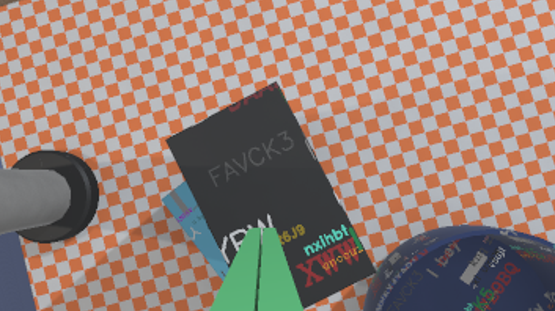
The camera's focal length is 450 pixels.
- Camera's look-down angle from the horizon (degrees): 85 deg
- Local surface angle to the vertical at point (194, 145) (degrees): 90 deg
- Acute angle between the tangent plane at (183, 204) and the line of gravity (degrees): 90 deg
